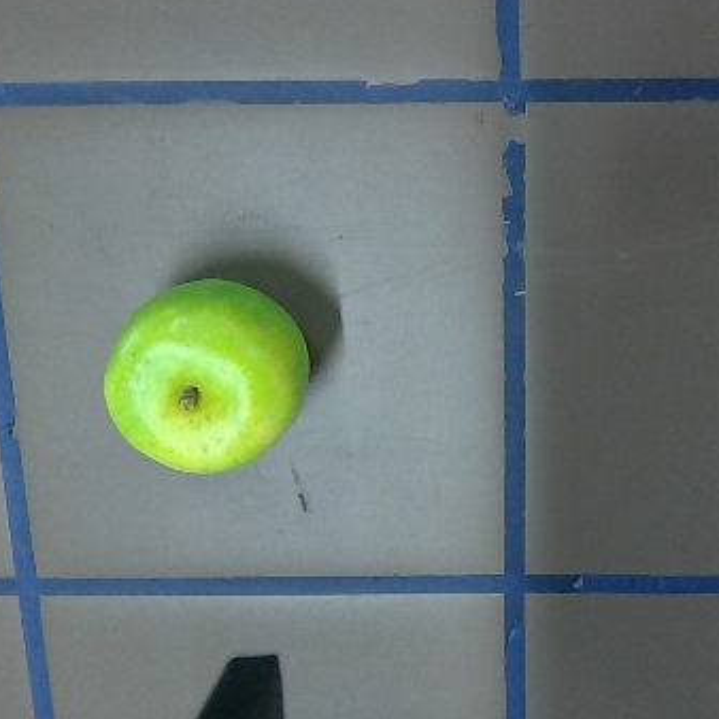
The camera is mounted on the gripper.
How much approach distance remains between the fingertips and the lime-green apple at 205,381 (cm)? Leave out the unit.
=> 23.7
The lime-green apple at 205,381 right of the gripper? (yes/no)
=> No
